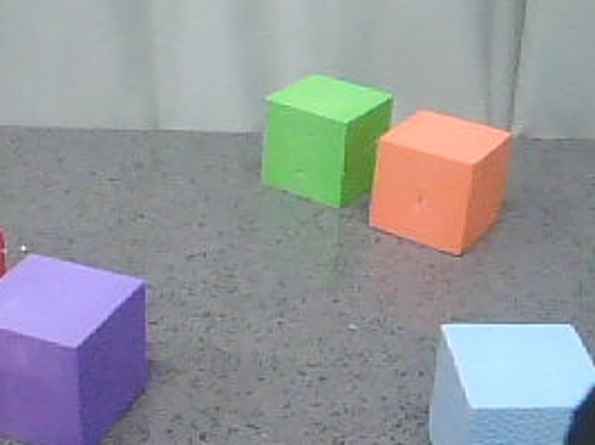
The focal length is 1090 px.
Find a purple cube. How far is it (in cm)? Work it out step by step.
Location: (50, 354)
Edge pixels: (29, 442), (72, 262)
Size in the image = sqrt((72 - 29)**2 + (442 - 262)**2) = 185 px
True size ~ 8.3 cm
Depth = focal length * true size / size in the image = 1090 * 8.3 / 185 = 48.9 cm
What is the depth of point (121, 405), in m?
0.505
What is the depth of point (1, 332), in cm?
45.9
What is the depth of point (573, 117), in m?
0.803
